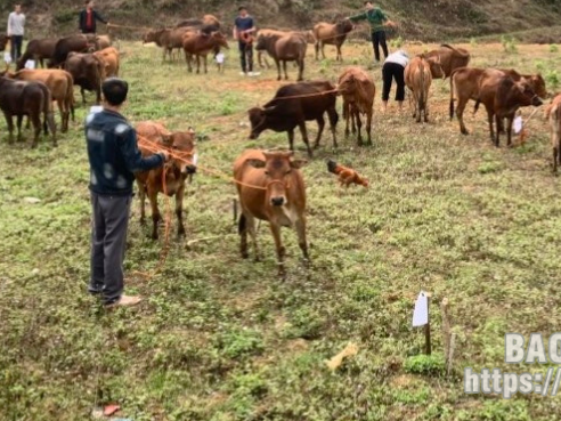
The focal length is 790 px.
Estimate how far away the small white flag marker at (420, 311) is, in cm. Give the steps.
Opposite edges: (421, 291), (420, 327)
Actual size parallel to the image plane ≈ 29.5 cm
Size in pixels = √((421 - 420)² + (327 - 291)²) = 36 px
Depth = focal length × actual size / size in pixels = 790 × 29.5 / 36 = 647.4 cm
